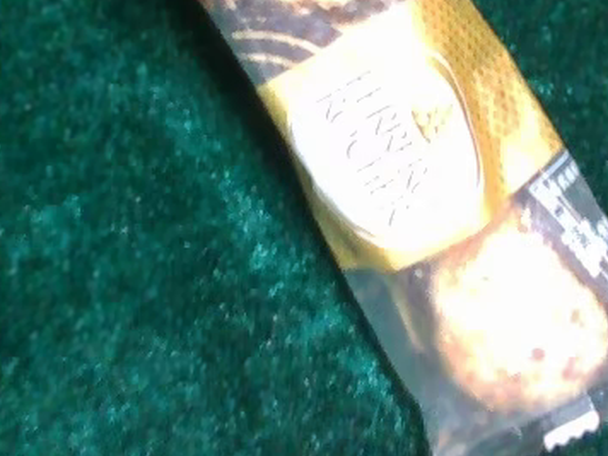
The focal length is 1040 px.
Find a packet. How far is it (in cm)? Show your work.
Location: (506, 303)
Edges: (297, 173), (513, 60)
Span in the image = sqrt((513 - 297)^2 + (173 - 60)^2) = 244 px
Real span: about 4.8 cm
Distance = focal length * real span / span in the image = 1040 * 4.8 / 244 = 20.5 cm
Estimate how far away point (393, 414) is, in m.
0.22
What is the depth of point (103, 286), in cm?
21.4
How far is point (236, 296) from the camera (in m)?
0.22
